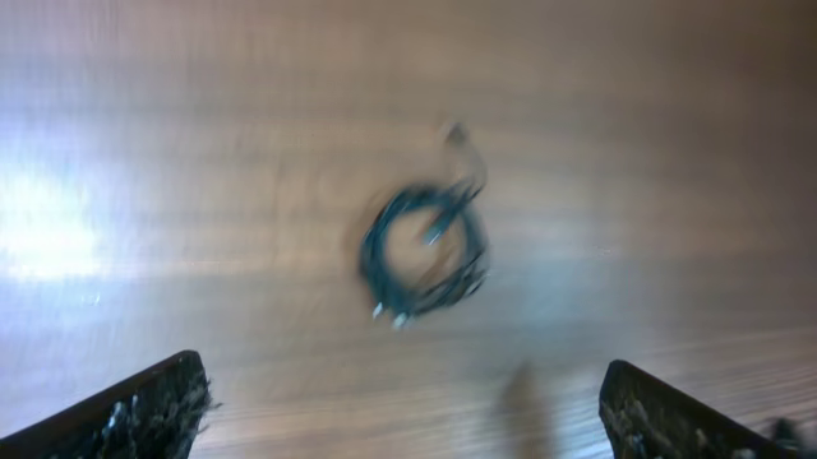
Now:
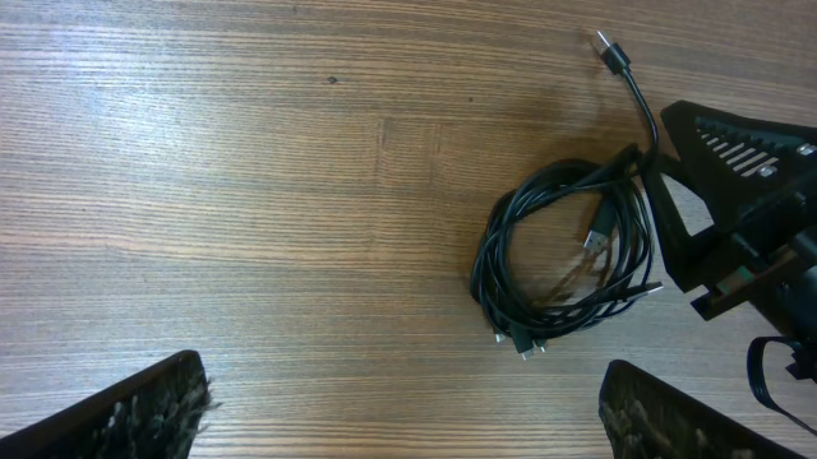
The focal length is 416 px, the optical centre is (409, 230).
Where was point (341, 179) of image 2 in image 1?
[251, 206]
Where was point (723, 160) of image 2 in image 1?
moved
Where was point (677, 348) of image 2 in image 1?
[515, 310]
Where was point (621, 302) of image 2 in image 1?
[465, 278]
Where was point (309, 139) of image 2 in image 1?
[226, 181]
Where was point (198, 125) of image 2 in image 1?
[145, 176]
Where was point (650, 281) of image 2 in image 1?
[482, 261]
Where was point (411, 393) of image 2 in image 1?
[321, 368]
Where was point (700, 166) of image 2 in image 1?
moved
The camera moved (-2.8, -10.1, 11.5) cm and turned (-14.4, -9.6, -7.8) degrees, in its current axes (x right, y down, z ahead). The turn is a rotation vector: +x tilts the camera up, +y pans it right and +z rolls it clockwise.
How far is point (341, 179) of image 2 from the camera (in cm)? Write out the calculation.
Match in image 1: (251, 206)
Lens distortion: small
Corrected for the turn = (251, 206) rotated by (14.4, 9.6, 7.8) degrees = (333, 84)
Parallax in y = 84 - 179 = -95 px
Pixels from centre = 84 - 230 = -146 px
Depth = (focal length * move down - pixels from centre * move ahead) / parallax = (416 * (-10.1) - (-146) * 11.5) / (-95) = (-4201.6 - (-1679)) / (-95) = -2522.6 / (-95) = 26.6 cm
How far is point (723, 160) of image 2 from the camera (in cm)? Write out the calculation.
Match in image 1: it moved, so can't triangulate
Estimated depth: about 20.0 cm
